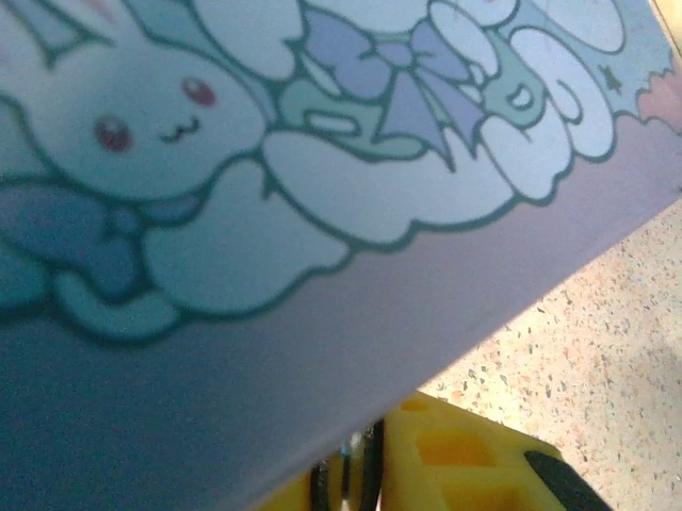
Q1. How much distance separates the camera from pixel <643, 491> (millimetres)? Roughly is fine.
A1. Around 160 mm

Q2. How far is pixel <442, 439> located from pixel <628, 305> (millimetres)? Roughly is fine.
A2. Around 173 mm

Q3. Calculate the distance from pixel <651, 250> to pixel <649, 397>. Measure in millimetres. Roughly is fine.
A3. Around 86 mm

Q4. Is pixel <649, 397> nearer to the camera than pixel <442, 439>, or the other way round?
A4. Pixel <442, 439>

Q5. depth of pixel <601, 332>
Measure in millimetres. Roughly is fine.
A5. Around 177 mm

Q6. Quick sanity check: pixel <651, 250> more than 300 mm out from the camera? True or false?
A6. False

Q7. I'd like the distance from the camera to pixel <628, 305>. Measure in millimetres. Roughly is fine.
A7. Around 195 mm

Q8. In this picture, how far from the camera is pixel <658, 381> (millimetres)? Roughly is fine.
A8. Around 189 mm

